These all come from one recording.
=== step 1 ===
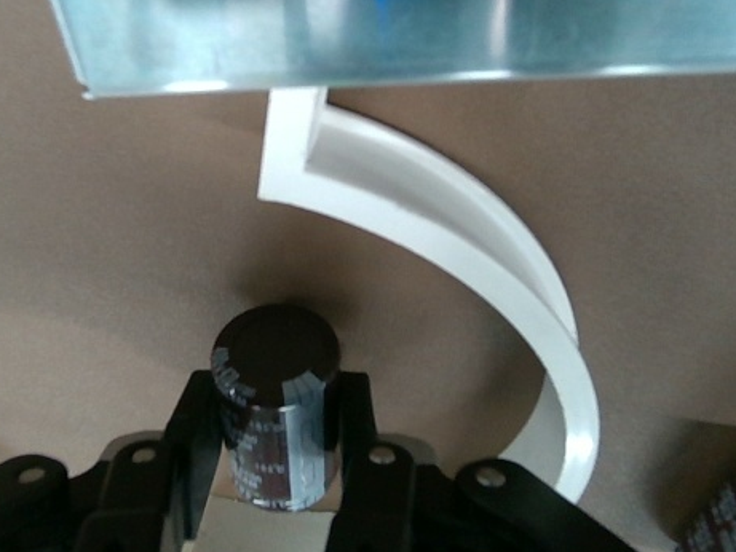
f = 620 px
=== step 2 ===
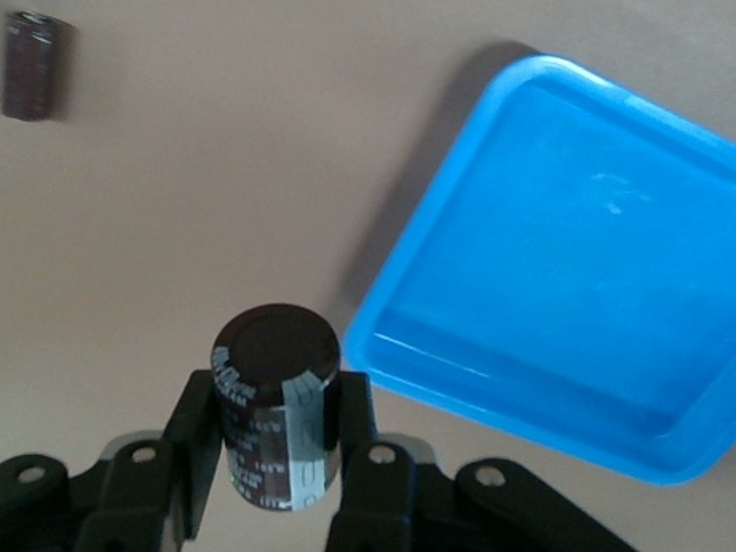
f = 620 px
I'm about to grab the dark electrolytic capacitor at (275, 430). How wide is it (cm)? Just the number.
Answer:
2.6
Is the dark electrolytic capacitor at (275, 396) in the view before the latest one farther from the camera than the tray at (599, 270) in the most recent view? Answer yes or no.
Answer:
No
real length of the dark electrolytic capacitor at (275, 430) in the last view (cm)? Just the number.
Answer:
5.0
